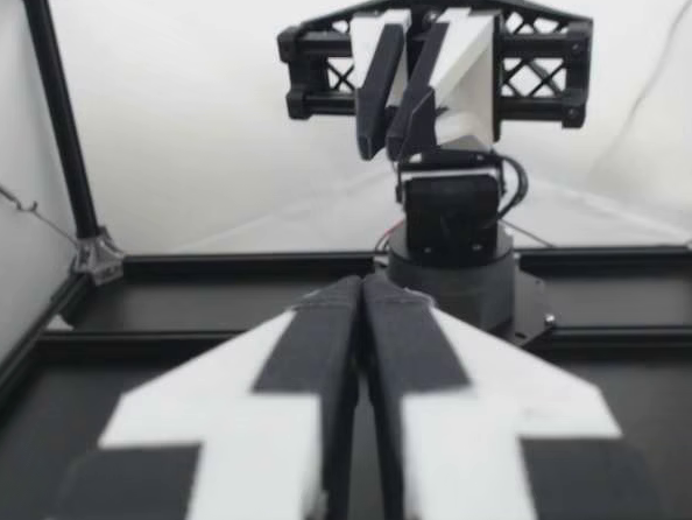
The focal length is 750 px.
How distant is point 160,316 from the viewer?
64.4 cm

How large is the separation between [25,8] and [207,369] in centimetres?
63.7

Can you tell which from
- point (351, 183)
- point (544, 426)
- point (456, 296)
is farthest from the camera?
point (351, 183)

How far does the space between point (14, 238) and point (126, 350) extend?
131mm

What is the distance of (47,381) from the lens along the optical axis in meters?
0.590

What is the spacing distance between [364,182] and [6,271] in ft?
1.122

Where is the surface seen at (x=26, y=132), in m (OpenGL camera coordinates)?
(-0.266, 0.106, -0.626)

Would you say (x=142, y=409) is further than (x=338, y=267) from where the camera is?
No

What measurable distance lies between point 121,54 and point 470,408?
690 millimetres

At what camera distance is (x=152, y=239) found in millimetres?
771

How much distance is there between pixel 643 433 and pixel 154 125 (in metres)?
0.510

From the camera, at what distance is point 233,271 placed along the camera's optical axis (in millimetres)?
696

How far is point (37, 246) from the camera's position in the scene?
641mm

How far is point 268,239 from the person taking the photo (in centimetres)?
78.1

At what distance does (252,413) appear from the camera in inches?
2.61

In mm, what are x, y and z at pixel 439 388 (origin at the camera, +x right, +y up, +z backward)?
(9, -12, -71)

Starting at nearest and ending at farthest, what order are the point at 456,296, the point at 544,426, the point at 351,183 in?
the point at 544,426 → the point at 456,296 → the point at 351,183

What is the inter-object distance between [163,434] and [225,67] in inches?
26.58

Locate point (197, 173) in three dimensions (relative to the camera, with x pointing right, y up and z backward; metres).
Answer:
(-0.147, 0.086, -0.745)

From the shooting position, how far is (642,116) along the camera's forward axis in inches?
28.78

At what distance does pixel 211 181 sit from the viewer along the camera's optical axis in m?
0.749

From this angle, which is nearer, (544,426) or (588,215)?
(544,426)
